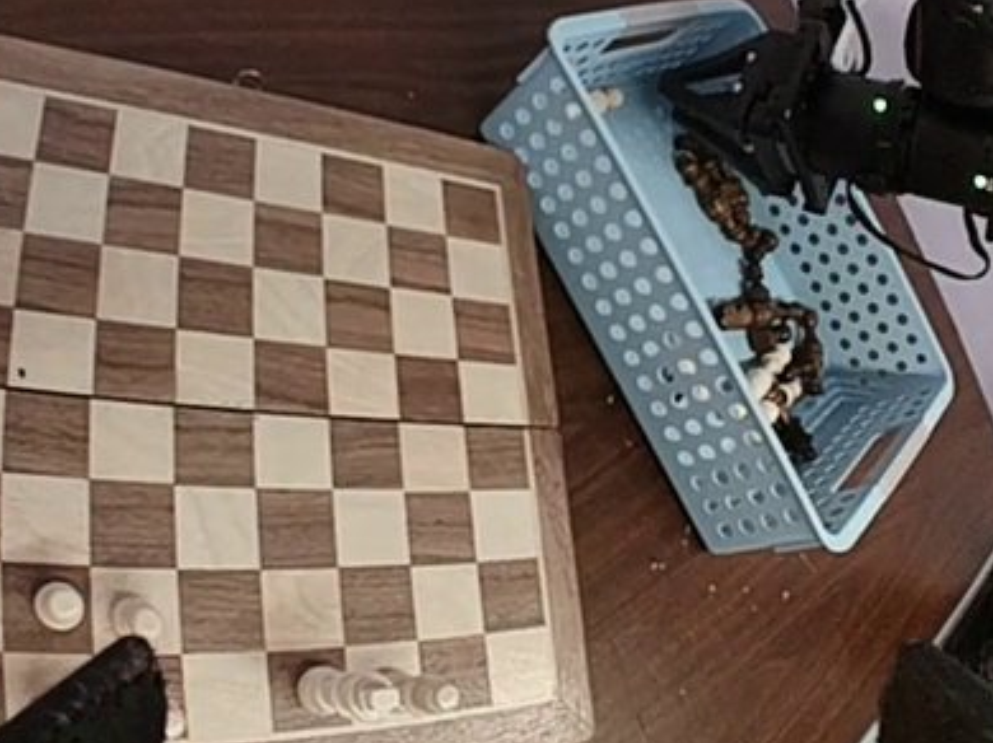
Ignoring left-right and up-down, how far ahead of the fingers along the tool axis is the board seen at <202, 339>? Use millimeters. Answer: 200
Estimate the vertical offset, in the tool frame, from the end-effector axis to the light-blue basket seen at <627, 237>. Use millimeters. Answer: 72 down
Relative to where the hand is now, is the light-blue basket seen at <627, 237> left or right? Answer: right
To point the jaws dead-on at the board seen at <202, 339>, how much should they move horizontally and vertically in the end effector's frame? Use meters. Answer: 0.121 to the left; 0.067 down
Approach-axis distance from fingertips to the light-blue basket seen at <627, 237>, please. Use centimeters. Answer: 31.0
